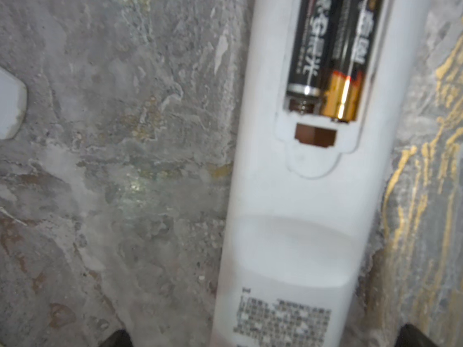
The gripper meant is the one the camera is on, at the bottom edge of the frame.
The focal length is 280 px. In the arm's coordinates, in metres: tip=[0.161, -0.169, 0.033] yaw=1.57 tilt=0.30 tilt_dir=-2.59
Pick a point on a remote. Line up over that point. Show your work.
Remote: pixel (297, 229)
Spot straight below the gripper: (263, 327)
Offset right in the picture ≈ 0.012 m
Offset up in the picture ≈ 0.038 m
Picture right, in the arm's axes = (cos(yaw), sin(yaw)) = (cos(1.57), sin(1.57)) = (0.001, 1.000)
Picture up, in the arm's axes = (-sin(yaw), cos(yaw)) = (-1.000, 0.001)
Move = offset right × picture right + offset up × picture up = 0.012 × (0.001, 1.000) + 0.038 × (-1.000, 0.001) = (-0.038, 0.012) m
New position = tip + move = (0.161, -0.169) + (-0.038, 0.012) = (0.123, -0.157) m
Length of the move = √((-0.038)² + 0.012²) = 0.040 m
Lined up already (within 0.02 m)? 0.040 ≥ 0.02, so no
